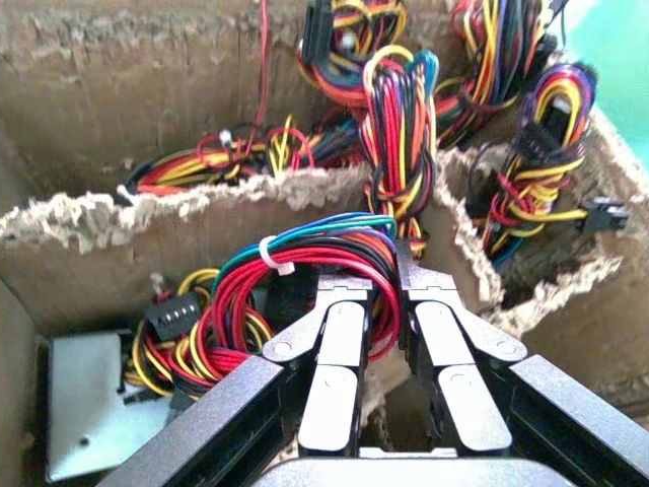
checking depth order, the point at x=147, y=150 or the point at x=487, y=436 nearer the camera?
point at x=487, y=436

What is the Euclidean distance between the point at x=147, y=150 and the point at x=531, y=424? Measure in cm. Just the number.
24.0

How far do you reckon the point at x=487, y=436 is from the point at x=92, y=59? Measure in cm. Just the number.
21.8

Now find how far the point at x=100, y=260 is from the point at x=631, y=245. Measure in cm. Just the number.
23.4

Is the point at x=631, y=245 or the point at x=531, y=424 the nearer one?
point at x=531, y=424

Range to the point at x=100, y=260? Measure in cm. Just the number.
18.1

Along the viewing direction, how far away is the point at x=349, y=67? Measure in cm. Just the number.
20.5

Let me know the depth of the point at x=92, y=59. Measure in cm. Just the number.
20.4

